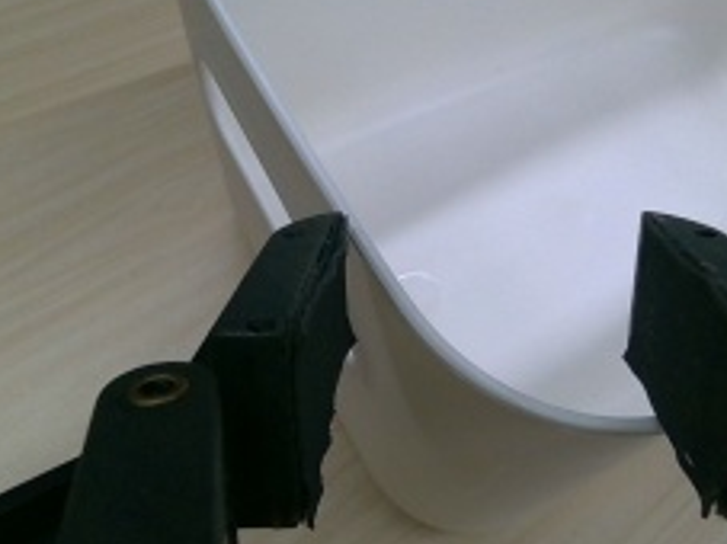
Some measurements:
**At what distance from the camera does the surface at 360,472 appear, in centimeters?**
Approximately 23.1 centimeters

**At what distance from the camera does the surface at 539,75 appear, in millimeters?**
Approximately 298 millimeters

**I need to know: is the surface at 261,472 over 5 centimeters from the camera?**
Yes

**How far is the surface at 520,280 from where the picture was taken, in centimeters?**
Approximately 26.2 centimeters

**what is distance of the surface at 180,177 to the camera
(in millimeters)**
Approximately 283 millimeters

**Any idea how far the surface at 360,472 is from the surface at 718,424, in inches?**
Approximately 6.6 inches

